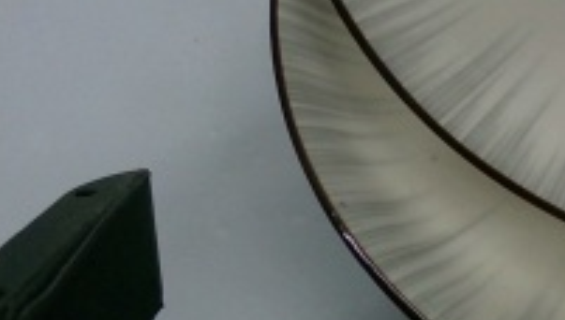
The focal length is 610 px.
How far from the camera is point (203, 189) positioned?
0.164 metres

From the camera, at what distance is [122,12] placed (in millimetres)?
196

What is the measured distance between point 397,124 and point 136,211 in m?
0.058

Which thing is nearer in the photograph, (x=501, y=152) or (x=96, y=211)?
(x=96, y=211)

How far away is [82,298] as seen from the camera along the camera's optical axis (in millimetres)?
77

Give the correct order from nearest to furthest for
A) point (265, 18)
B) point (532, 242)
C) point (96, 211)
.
point (96, 211), point (532, 242), point (265, 18)

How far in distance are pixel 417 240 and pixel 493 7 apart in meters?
0.060

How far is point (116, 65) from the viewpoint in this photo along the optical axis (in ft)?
0.622

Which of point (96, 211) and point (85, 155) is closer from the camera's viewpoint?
point (96, 211)

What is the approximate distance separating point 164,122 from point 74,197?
0.087 metres

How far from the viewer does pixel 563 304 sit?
3.97 inches

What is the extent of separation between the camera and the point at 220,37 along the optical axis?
178 millimetres

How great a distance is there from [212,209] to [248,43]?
0.158 ft

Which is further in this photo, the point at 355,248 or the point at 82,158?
the point at 82,158

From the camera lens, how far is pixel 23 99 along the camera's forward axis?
0.654ft

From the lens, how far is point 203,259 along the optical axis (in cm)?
15.7

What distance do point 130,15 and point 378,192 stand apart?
0.383 feet

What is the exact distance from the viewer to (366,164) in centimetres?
11.4

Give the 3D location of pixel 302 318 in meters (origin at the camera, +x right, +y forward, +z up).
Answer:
(0.005, 0.142, -0.037)

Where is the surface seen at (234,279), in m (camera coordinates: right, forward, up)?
(-0.011, 0.152, -0.029)

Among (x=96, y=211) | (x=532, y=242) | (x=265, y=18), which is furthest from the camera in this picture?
(x=265, y=18)

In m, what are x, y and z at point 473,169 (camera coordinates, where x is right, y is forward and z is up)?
(0.039, 0.121, -0.002)

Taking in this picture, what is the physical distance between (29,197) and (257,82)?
75 mm
